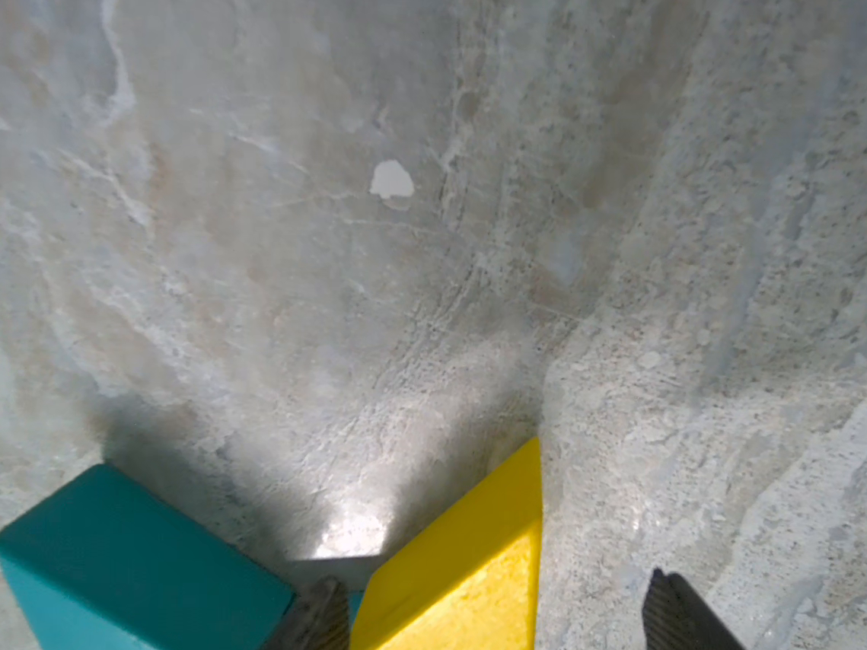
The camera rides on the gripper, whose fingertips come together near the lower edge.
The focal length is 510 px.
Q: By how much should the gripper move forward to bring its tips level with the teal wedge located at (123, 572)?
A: 1.5 centimeters
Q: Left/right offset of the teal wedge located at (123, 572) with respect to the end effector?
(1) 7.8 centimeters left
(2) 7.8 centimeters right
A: (1) 7.8 centimeters left
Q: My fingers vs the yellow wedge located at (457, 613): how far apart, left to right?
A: 0.6 centimeters left
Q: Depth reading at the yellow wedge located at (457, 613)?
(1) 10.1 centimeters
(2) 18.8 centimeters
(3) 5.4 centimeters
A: (1) 10.1 centimeters
